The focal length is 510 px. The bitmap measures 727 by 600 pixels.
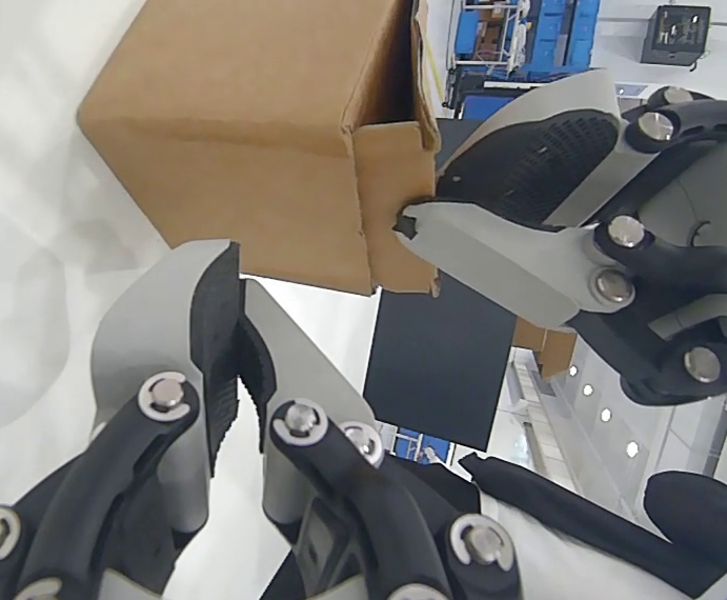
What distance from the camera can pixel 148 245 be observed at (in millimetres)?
173

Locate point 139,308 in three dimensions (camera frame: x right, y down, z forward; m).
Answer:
(-0.039, 0.002, 0.083)

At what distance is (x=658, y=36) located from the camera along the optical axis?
7043 millimetres

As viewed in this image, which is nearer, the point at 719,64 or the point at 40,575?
the point at 40,575

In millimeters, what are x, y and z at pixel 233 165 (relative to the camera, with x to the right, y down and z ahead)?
(-34, -36, 132)

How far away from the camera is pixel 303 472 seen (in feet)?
0.259

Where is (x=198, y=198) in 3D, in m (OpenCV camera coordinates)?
(-0.050, -0.031, 0.148)

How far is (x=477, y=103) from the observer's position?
7292 millimetres

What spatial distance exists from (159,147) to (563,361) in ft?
4.239

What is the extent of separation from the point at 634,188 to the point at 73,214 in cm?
16.8

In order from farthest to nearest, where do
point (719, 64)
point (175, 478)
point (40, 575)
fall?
point (719, 64), point (175, 478), point (40, 575)

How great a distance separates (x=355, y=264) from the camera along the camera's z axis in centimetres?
16.7

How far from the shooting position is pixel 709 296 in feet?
0.437

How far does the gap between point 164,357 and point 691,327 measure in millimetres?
122

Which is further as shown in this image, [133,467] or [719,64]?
[719,64]

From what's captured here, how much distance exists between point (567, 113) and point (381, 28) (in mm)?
51

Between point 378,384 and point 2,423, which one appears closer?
point 2,423

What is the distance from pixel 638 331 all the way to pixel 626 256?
0.062 ft

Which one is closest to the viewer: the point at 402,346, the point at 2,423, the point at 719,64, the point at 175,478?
the point at 175,478

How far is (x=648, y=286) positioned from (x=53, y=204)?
0.155 meters

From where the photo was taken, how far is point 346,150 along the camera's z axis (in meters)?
0.121

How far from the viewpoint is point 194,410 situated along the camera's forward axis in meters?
0.078

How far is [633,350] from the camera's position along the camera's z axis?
5.36 inches
